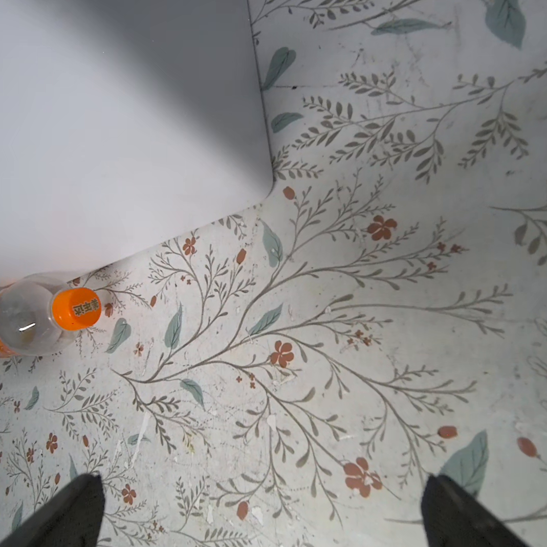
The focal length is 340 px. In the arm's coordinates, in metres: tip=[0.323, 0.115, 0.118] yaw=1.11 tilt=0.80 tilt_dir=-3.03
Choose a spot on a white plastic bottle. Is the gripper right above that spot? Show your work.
White plastic bottle: at (27, 319)
Where the gripper would land: (356, 430)
Offset right in the image ≈ -0.244 m
Offset up in the image ≈ 0.067 m
Image right, in the arm's axes = (cos(yaw), sin(yaw)) = (cos(1.11), sin(1.11)) = (0.445, 0.896)
Image up, in the arm's axes = (-sin(yaw), cos(yaw)) = (-0.896, 0.445)
Move = offset right × image right + offset up × image up = -0.244 × (0.445, 0.896) + 0.067 × (-0.896, 0.445) = (-0.169, -0.189) m
Target = tip + move = (0.323, 0.115) + (-0.169, -0.189) = (0.154, -0.074) m
Distance to move = √((-0.169)² + (-0.189)²) = 0.254 m
Lined up (within 0.02 m)? 0.254 ≥ 0.02, so no
